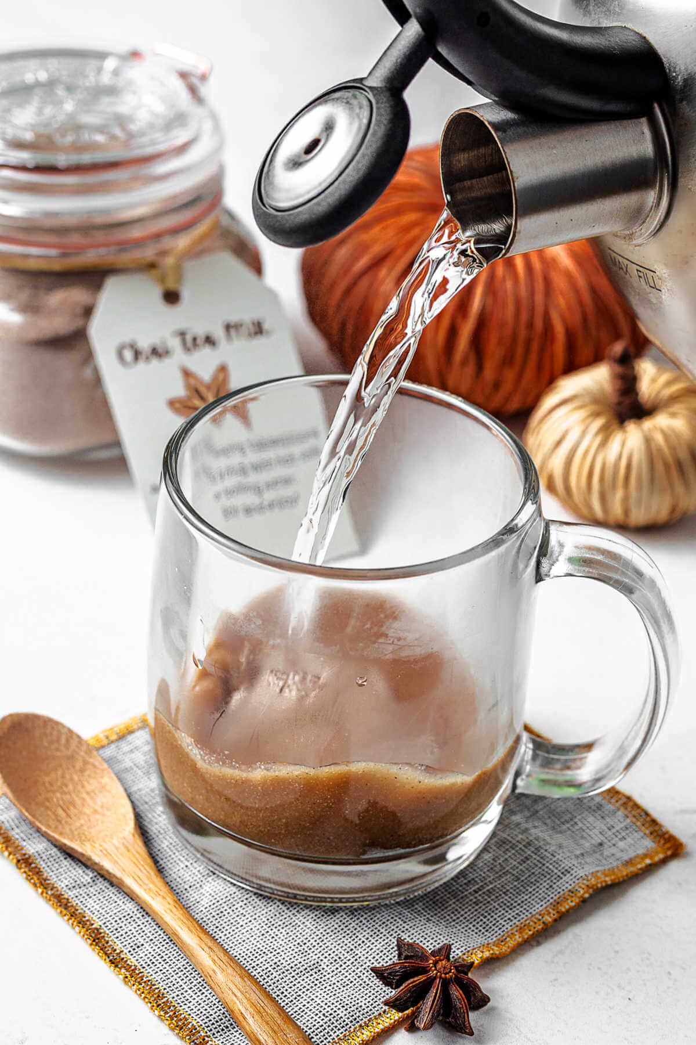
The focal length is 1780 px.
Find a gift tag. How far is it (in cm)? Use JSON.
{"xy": [203, 371], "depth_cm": 54.9}
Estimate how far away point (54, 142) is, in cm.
52.9
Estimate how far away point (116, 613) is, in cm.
50.3
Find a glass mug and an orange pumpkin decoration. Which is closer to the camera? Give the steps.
Glass mug: at (366, 644), depth ~ 36.6 cm
Orange pumpkin decoration: at (483, 314), depth ~ 57.3 cm
Compare the depths: 36.6 < 57.3
Closer: glass mug
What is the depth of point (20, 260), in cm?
52.5
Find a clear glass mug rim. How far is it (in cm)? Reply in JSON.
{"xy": [347, 572], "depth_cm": 35.5}
